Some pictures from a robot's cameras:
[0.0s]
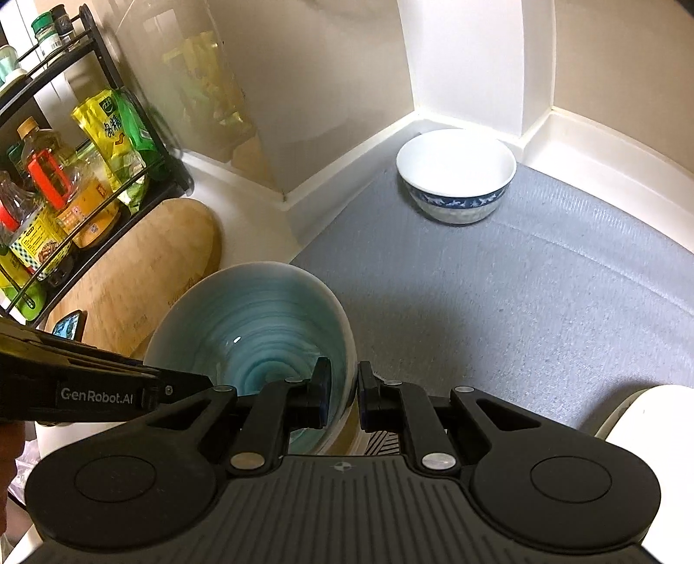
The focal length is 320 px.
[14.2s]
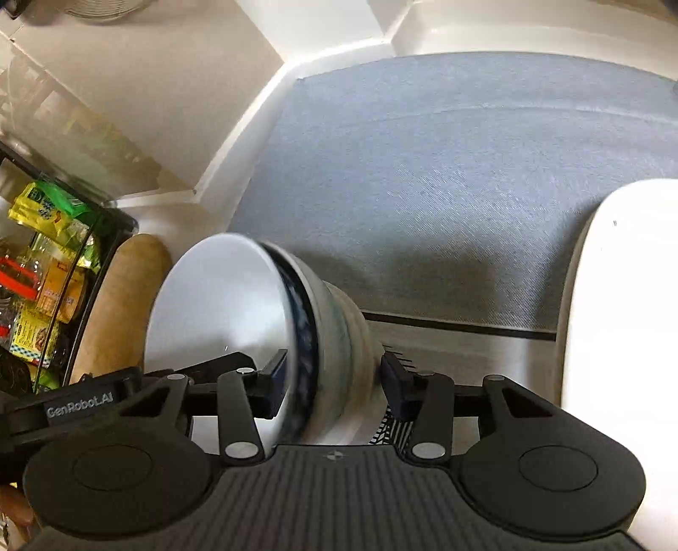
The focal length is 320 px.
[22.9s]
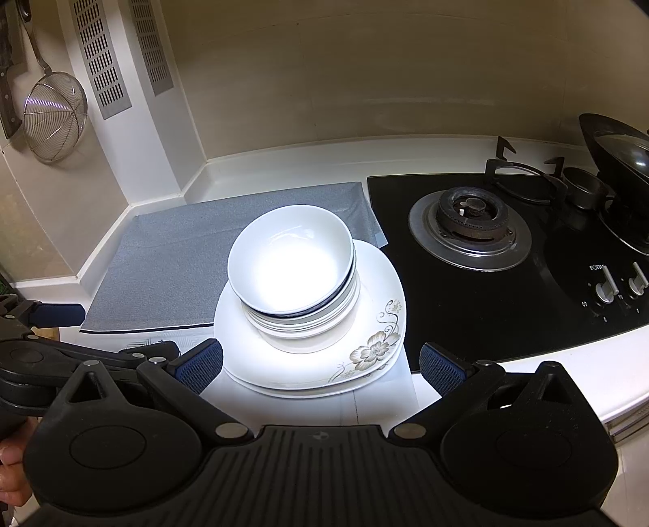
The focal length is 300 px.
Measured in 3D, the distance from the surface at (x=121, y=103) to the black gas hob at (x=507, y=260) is 27.6 inches.
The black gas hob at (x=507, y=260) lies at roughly 14.7 inches from the camera.
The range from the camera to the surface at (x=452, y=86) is 19.8 inches.
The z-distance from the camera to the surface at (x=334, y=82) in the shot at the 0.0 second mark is 10.8 inches.
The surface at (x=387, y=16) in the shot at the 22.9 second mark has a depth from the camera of 16.3 inches.
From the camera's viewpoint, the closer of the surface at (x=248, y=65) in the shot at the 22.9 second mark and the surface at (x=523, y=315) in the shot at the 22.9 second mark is the surface at (x=523, y=315) in the shot at the 22.9 second mark.
